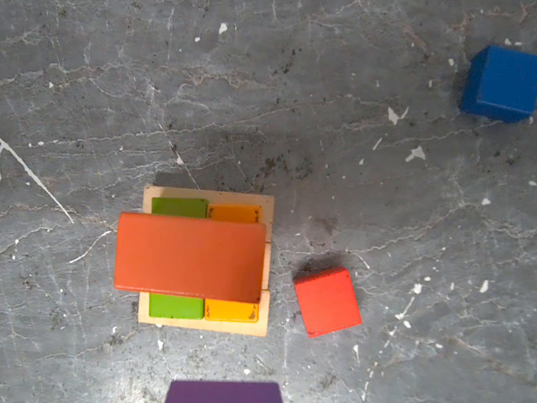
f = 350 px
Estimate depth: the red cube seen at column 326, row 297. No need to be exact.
It's about 19 cm away.
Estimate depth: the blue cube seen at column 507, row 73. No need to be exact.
It's about 18 cm away.
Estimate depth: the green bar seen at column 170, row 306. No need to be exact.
It's about 19 cm away.
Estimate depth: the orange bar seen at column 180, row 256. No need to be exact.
It's about 14 cm away.
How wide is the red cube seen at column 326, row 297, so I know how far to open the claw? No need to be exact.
Just about 3 cm.
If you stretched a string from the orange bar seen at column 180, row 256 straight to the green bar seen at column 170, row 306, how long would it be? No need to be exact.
Straight line: 6 cm.
